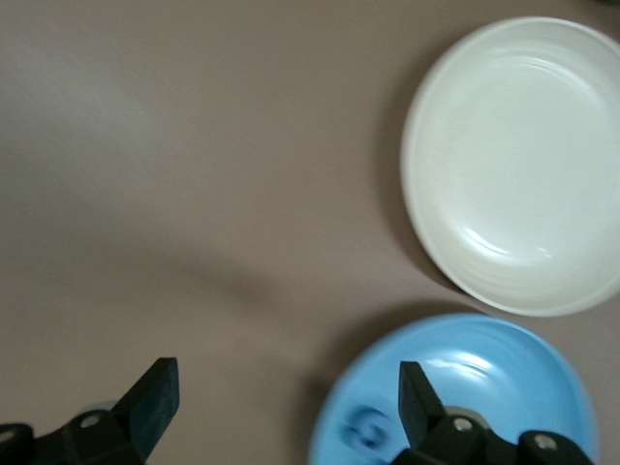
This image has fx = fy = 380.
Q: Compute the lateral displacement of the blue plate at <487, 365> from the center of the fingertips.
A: 139 millimetres right
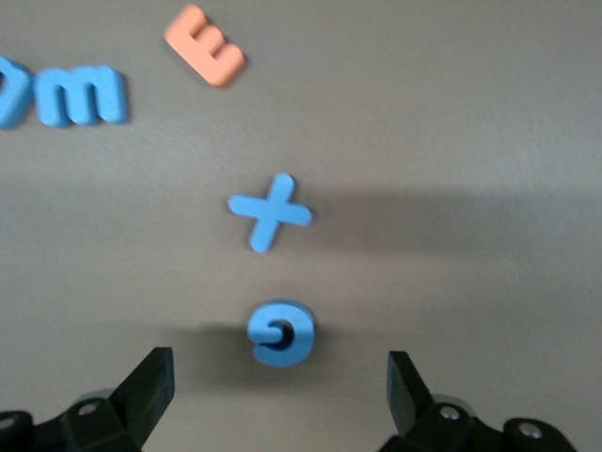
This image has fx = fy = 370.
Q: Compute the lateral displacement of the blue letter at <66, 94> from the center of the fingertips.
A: 99 millimetres left
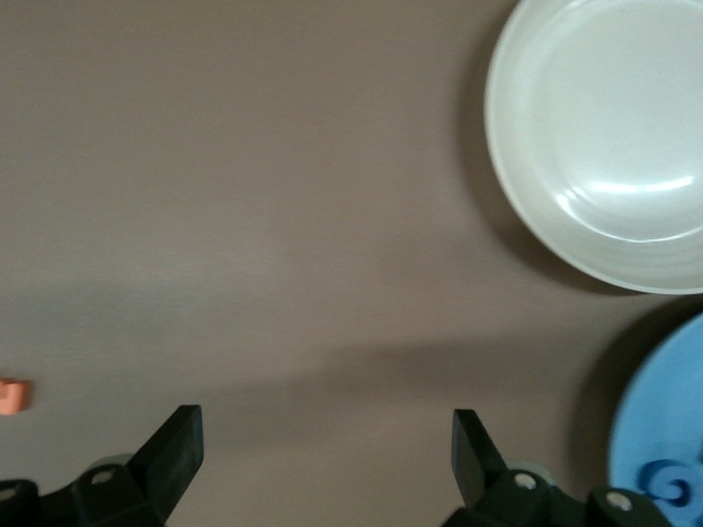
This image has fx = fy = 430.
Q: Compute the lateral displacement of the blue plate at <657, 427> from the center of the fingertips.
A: 184 millimetres right
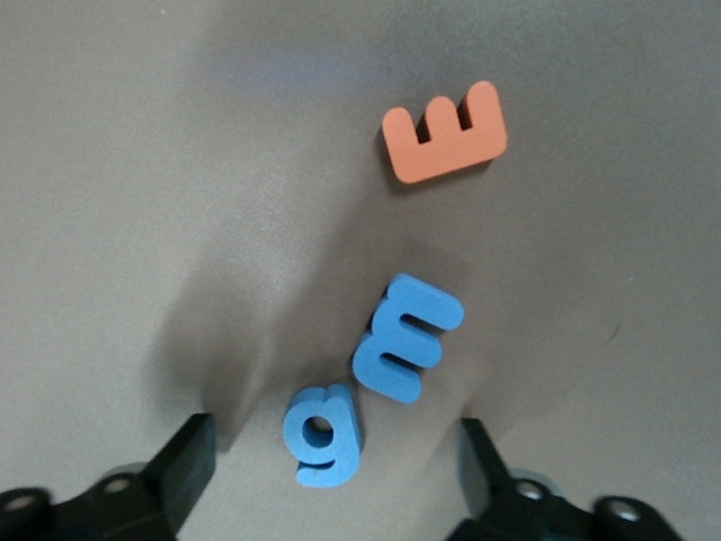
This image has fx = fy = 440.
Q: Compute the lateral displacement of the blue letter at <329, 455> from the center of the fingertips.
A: 1 millimetre left
